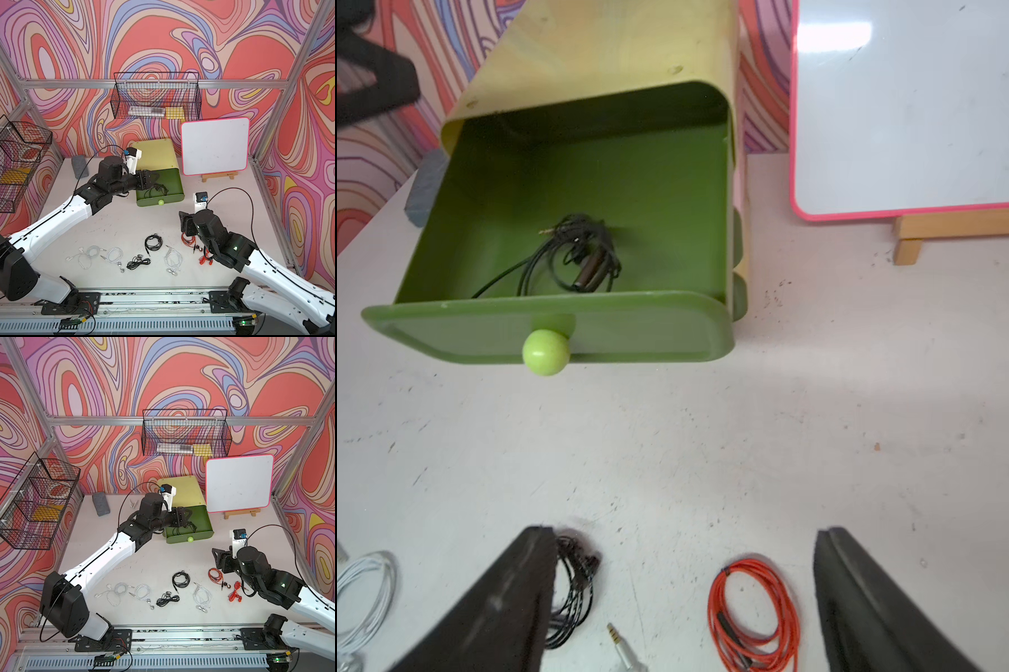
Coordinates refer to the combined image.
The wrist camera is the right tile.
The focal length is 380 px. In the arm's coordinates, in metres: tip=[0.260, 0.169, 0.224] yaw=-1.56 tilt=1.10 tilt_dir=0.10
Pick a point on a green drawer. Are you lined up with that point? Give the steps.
Green drawer: at (637, 340)
Going straight down, the gripper lands at: (743, 602)
Offset right in the image ≈ -0.039 m
Offset up in the image ≈ 0.100 m
Image right, in the arm's axes = (cos(yaw), sin(yaw)) = (cos(-1.56), sin(-1.56)) = (0.011, -1.000)
Image up, in the arm's axes = (-sin(yaw), cos(yaw)) = (1.000, 0.011)
Move = offset right * image right + offset up * image up = -0.039 * (0.011, -1.000) + 0.100 * (1.000, 0.011) = (0.100, 0.040) m
New position = tip + move = (0.260, 0.169) + (0.100, 0.040) = (0.360, 0.209) m
Length of the move = sqrt(0.100^2 + 0.040^2) = 0.108 m
Lined up (within 0.02 m)? 0.108 >= 0.02, so no
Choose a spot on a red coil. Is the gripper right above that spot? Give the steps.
Red coil: at (753, 611)
Going straight down, the gripper lands at: (743, 602)
Offset right in the image ≈ 0.007 m
Offset up in the image ≈ -0.005 m
Image right, in the arm's axes = (cos(yaw), sin(yaw)) = (cos(-1.56), sin(-1.56)) = (0.011, -1.000)
Image up, in the arm's axes = (-sin(yaw), cos(yaw)) = (1.000, 0.011)
Move = offset right * image right + offset up * image up = 0.007 * (0.011, -1.000) + (-0.005) * (1.000, 0.011) = (-0.005, -0.007) m
New position = tip + move = (0.260, 0.169) + (-0.005, -0.007) = (0.255, 0.162) m
Length of the move = sqrt((-0.005)^2 + (-0.007)^2) = 0.009 m
Lined up (within 0.02 m)? 0.009 < 0.02, so yes
